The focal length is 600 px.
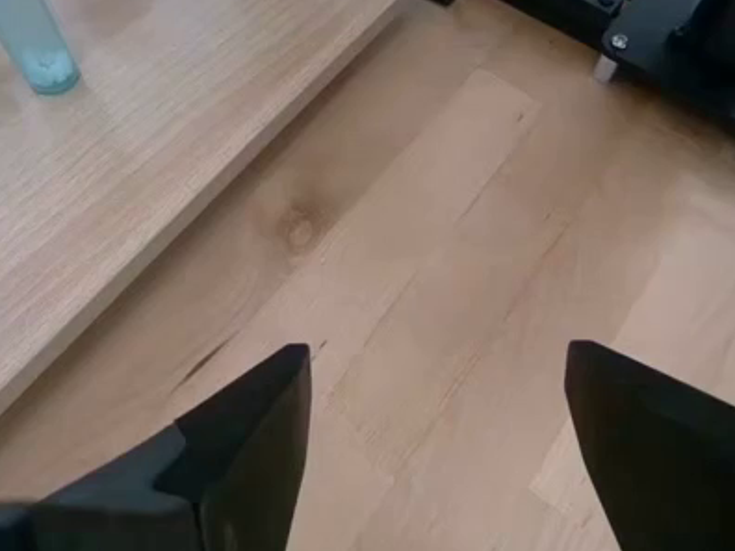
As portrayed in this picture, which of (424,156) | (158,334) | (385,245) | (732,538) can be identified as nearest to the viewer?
(732,538)

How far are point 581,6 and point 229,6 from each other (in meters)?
0.204

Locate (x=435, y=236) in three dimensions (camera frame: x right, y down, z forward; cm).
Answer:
(3.5, -2.0, 30.1)

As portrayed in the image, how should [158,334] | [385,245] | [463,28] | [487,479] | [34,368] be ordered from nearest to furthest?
1. [34,368]
2. [487,479]
3. [158,334]
4. [385,245]
5. [463,28]

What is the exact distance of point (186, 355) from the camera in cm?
27.1

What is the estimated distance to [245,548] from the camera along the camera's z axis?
71 millimetres

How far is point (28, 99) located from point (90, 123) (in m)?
0.033

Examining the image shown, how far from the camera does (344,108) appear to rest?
1.103 ft

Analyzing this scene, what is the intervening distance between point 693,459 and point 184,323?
242mm

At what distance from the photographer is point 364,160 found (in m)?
0.321

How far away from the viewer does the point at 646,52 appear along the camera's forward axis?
32.6 cm

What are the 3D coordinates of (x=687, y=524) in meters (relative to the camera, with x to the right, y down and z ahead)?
(0.040, 0.031, 0.071)

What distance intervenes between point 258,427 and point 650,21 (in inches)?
14.10

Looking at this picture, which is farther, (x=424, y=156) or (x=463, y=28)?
(x=463, y=28)

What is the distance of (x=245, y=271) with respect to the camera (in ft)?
0.953

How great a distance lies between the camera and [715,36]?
12.07 inches

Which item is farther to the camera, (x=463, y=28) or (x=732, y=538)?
(x=463, y=28)

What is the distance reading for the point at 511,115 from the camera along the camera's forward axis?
1.105 feet

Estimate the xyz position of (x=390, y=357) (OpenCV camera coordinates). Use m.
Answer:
(0.011, 0.037, 0.273)

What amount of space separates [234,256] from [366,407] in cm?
9.8

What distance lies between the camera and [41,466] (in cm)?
24.9

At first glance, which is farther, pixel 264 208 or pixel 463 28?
pixel 463 28

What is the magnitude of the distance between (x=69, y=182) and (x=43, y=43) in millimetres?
60
